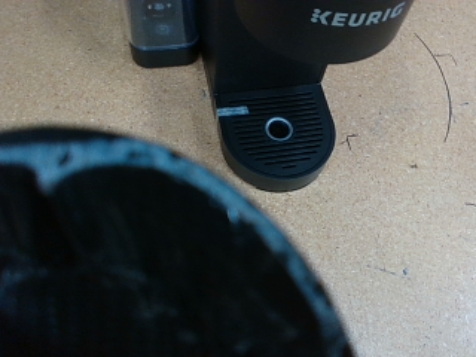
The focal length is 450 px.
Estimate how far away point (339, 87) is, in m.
0.537
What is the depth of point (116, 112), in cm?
49.2
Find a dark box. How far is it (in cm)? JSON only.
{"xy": [161, 30], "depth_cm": 48.4}
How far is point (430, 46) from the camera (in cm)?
57.9
